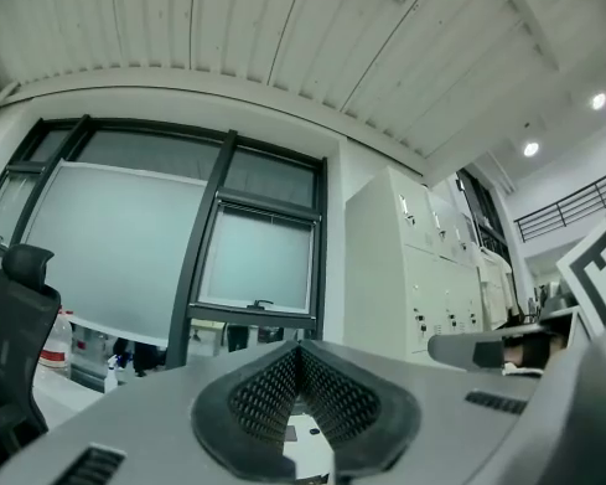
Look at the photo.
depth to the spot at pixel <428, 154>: 197 centimetres.
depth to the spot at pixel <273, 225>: 145 centimetres.
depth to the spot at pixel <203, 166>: 143 centimetres.
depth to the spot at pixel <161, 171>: 128 centimetres.
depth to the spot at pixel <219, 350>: 103 centimetres.
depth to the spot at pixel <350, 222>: 114 centimetres.
